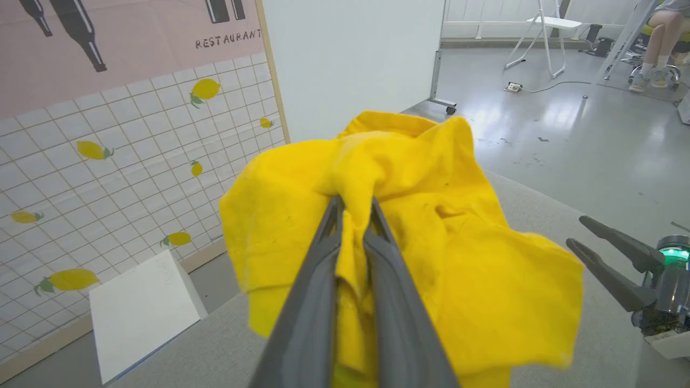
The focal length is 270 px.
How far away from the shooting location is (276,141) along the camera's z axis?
870mm

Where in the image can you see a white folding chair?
(540, 30)

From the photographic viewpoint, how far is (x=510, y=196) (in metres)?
0.605

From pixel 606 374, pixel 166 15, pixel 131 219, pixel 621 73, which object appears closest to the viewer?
pixel 606 374

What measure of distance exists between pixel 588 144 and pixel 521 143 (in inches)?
14.67

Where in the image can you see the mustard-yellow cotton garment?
[458,242]

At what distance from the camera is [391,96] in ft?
4.606

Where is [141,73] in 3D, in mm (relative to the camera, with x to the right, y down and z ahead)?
(-435, -241, 557)

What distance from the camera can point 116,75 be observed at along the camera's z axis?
0.529 metres

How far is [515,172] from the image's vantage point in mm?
1288

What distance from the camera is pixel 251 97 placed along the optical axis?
74.7cm

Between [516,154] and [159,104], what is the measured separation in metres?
1.577

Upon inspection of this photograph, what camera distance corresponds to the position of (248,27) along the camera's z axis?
66.3 cm

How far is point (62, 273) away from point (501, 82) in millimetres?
2727

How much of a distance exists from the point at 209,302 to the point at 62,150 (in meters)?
0.553

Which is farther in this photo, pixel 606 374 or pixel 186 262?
pixel 186 262

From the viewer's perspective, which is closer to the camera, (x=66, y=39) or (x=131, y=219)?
(x=66, y=39)

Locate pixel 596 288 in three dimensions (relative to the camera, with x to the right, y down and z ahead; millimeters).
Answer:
(415, 172, 408)

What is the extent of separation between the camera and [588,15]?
2.569 meters
